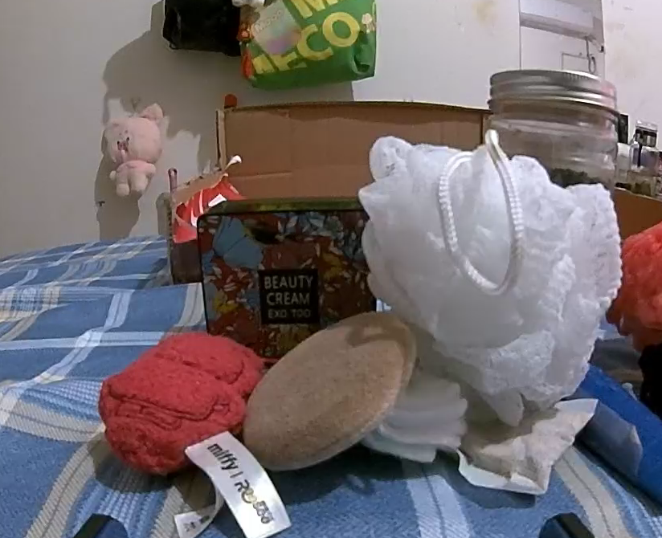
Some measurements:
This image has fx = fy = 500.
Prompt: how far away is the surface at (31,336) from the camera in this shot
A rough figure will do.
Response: 24 centimetres

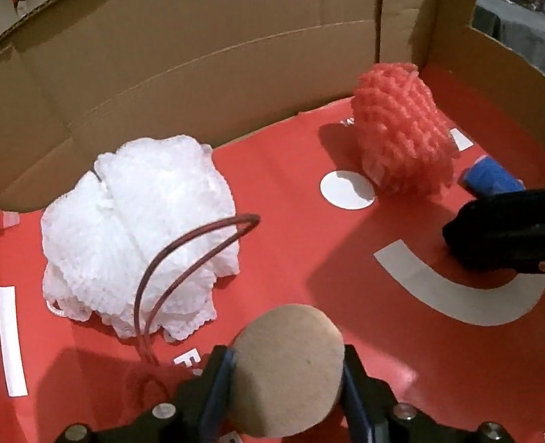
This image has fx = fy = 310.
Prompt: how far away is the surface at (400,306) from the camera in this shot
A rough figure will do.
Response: 13 centimetres

